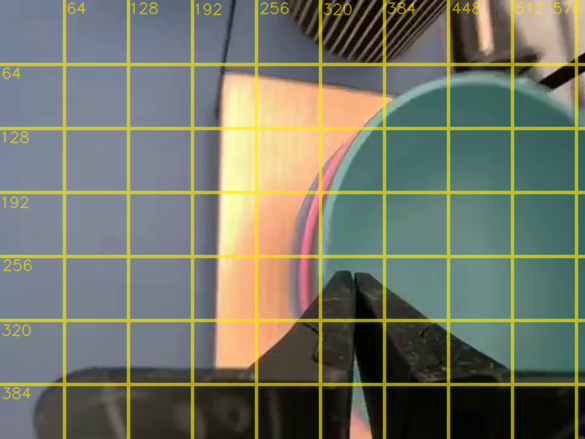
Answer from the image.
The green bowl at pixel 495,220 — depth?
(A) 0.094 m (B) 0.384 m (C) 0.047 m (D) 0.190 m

D

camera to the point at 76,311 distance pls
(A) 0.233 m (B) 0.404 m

A

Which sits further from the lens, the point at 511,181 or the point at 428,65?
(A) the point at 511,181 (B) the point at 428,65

B

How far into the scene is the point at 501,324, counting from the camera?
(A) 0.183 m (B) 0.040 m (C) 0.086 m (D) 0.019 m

A

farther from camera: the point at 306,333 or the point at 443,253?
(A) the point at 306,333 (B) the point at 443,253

B

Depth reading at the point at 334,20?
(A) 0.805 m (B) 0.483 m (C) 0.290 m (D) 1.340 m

C

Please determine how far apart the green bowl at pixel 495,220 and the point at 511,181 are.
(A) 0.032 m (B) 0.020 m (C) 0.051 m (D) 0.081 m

B

